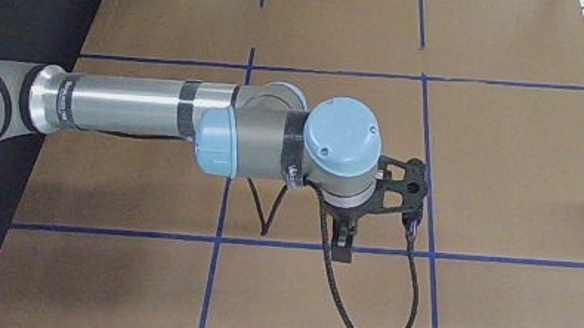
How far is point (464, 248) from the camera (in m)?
1.010
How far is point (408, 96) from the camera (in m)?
1.204
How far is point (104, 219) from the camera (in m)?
1.042
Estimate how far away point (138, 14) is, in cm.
134.3
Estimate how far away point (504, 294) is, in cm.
96.3
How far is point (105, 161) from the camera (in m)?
1.115
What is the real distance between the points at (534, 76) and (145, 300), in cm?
92.9
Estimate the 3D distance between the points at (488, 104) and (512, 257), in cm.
33.7
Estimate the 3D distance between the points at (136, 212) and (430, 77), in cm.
68.5
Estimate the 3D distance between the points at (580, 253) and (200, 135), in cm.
78.6
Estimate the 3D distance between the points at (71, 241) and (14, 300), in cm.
12.9
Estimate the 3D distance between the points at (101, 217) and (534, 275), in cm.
81.2
